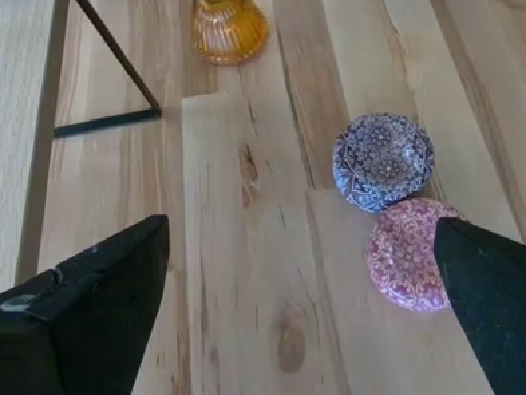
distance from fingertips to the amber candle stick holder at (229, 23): 28.6cm.
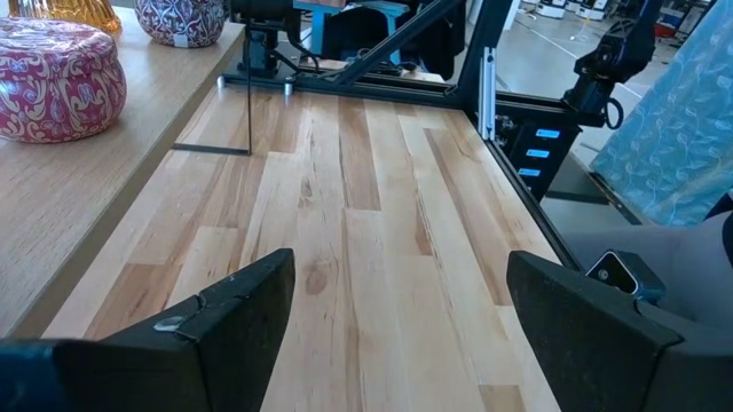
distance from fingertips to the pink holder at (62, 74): 16.6cm.
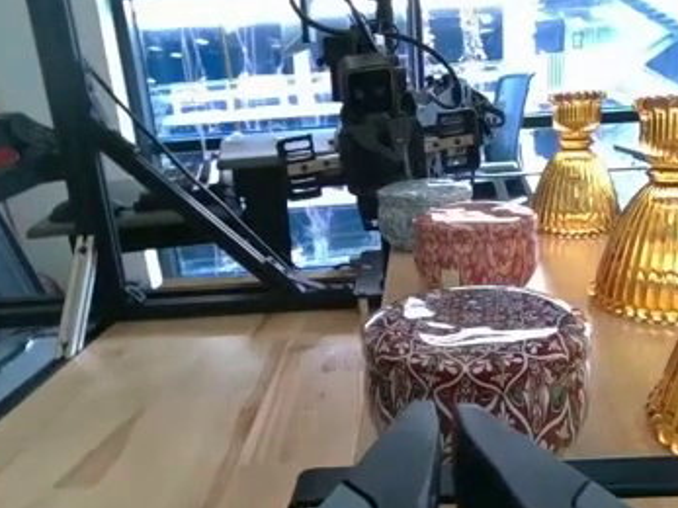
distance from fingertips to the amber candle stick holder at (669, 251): 20.3cm.
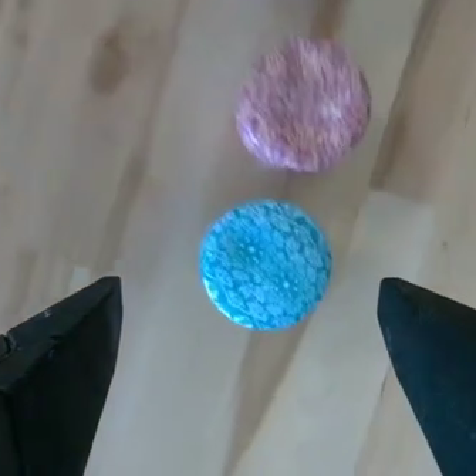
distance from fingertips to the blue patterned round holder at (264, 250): 10.6cm.
